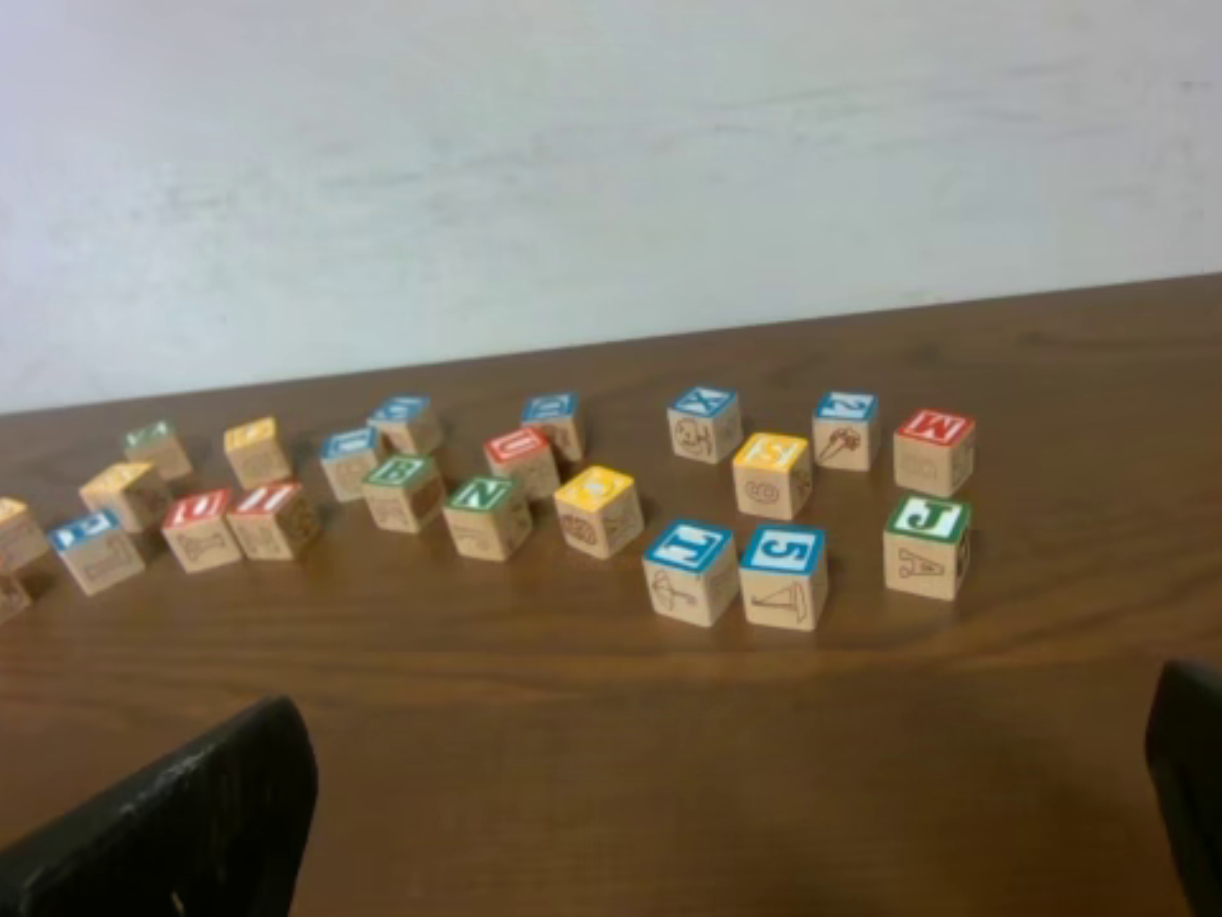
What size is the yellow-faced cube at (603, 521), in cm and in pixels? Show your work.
Actual size ≈ 4.2 cm
Edge pixels: (585, 469), (613, 551)
Apparent size = √((613 − 585)² + (551 − 469)²) = 87 px
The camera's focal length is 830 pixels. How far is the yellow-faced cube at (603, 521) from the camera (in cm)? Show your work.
Distance from the camera = focal length × actual size / apparent size = 830 × 4.2 / 87 = 40.1 cm
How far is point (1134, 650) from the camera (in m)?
0.306
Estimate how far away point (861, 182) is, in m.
0.553
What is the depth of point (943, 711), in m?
0.295
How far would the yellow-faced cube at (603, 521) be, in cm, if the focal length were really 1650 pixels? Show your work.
Distance from the camera = focal length × actual size / apparent size = 1650 × 4.2 / 87 = 79.7 cm
